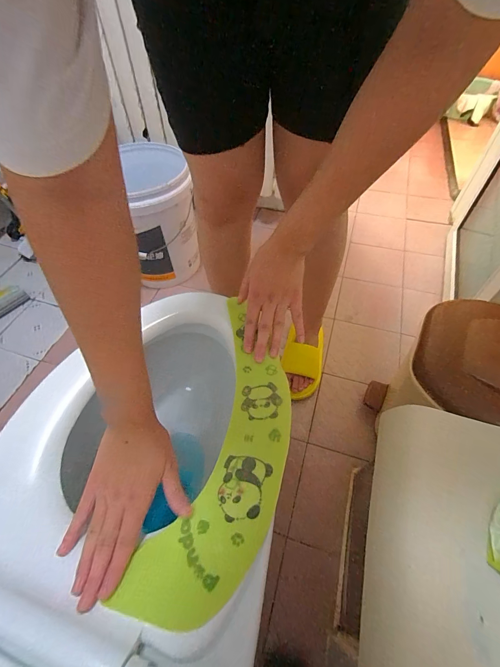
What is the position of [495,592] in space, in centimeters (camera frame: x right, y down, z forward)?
(24.7, 26.1, 30.3)

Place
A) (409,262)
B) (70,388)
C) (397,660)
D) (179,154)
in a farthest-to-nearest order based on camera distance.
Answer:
(409,262)
(179,154)
(70,388)
(397,660)

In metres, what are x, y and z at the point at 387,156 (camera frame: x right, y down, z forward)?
(0.137, -0.176, 0.300)

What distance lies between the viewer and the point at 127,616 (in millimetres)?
267

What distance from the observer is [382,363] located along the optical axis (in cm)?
84.8

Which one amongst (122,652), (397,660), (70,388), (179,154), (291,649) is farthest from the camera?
(179,154)

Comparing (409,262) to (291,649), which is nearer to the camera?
(291,649)

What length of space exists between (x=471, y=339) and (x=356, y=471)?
0.381 meters

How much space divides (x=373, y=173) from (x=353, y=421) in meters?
0.612

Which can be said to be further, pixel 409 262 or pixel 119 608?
pixel 409 262

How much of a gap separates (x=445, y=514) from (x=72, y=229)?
481 millimetres

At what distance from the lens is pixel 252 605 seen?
288mm

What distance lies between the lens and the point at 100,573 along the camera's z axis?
0.283 m

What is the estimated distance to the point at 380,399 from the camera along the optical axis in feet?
2.497

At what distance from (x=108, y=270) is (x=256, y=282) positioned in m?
0.206

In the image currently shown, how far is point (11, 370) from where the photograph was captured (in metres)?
0.907

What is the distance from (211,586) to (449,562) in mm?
249

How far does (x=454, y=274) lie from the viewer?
38.68 inches

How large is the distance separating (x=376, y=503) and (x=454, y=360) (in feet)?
0.911

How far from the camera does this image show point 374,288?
1069 mm

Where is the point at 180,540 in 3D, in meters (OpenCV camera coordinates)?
(-0.071, 0.213, 0.310)

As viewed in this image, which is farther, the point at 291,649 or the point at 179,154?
the point at 179,154

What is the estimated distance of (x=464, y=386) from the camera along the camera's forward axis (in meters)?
0.477
